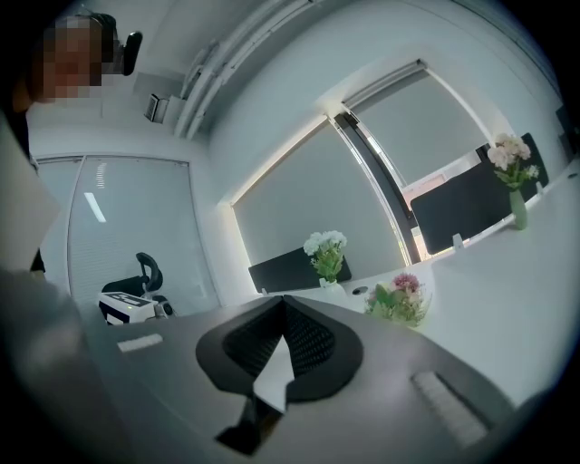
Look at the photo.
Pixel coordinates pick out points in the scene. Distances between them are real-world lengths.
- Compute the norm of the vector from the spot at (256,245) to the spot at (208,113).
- Somewhere around 1971 millimeters.
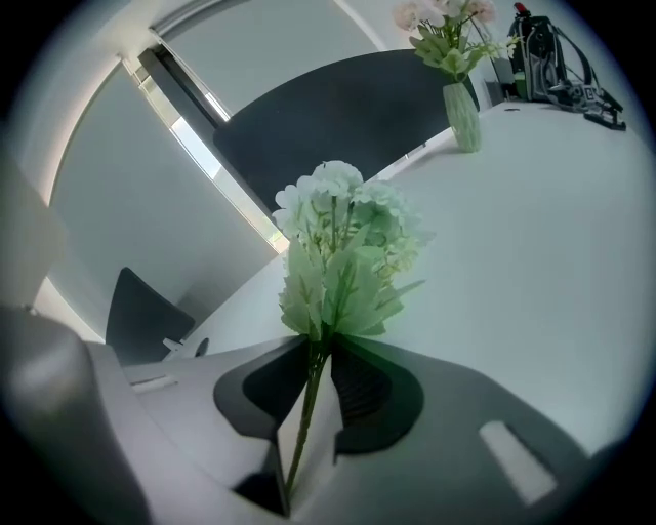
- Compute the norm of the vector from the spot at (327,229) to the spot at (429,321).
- Somewhere around 95 millimeters.
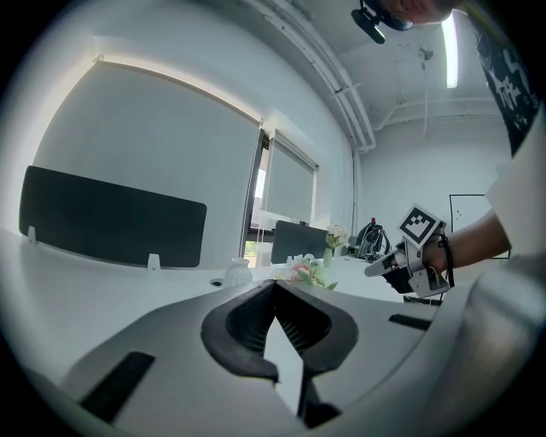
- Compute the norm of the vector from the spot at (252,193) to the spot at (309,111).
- Somewhere around 996 millimeters.
